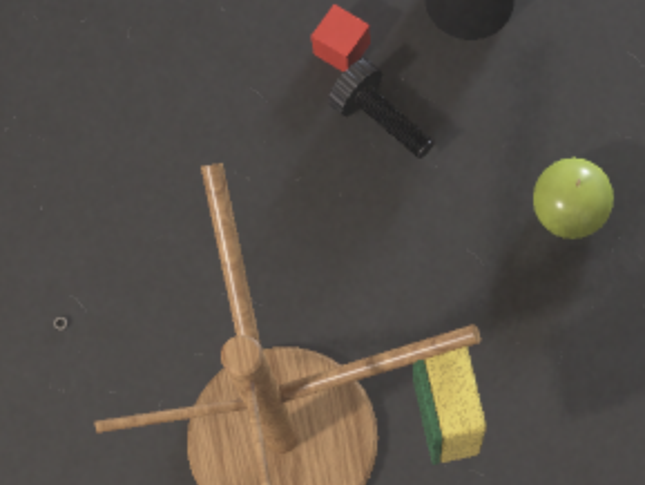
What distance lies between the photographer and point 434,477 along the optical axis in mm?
1092

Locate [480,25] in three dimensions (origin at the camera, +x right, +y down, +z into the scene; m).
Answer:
(0.130, -0.177, 1.182)

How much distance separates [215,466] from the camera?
1092 millimetres

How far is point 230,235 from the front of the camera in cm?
92.0

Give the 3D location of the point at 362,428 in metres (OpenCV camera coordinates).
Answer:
(0.030, 0.142, 1.094)

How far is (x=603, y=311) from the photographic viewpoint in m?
1.125

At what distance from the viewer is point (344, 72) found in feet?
3.774

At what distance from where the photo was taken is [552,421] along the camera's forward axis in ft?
3.609

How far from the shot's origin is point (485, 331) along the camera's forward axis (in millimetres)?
1126

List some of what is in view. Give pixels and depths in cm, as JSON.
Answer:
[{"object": "sponge", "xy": [449, 405], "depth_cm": 90.3}]

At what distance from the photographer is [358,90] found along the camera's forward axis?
115.7 centimetres
